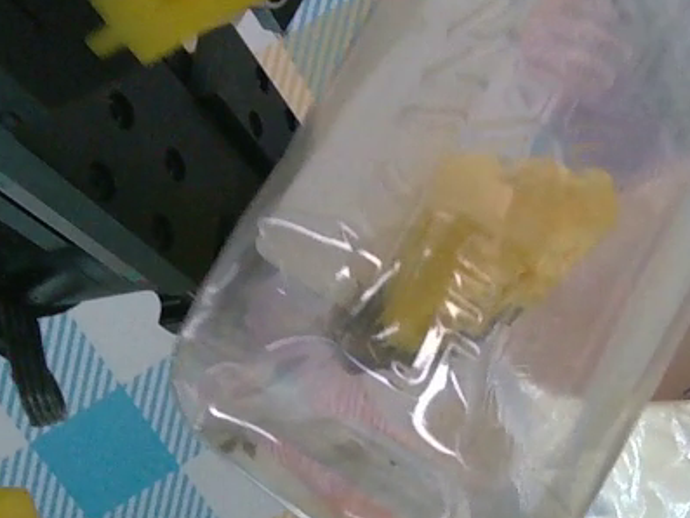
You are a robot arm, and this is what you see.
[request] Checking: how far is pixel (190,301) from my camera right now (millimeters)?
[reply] The depth is 143 millimeters.
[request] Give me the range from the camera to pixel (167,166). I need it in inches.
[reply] 5 inches from the camera.
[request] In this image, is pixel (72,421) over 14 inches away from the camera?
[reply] yes
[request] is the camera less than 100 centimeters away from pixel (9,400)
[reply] yes
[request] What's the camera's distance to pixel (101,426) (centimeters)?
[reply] Estimated at 57 centimeters.
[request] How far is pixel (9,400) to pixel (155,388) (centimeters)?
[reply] My estimate is 11 centimeters.
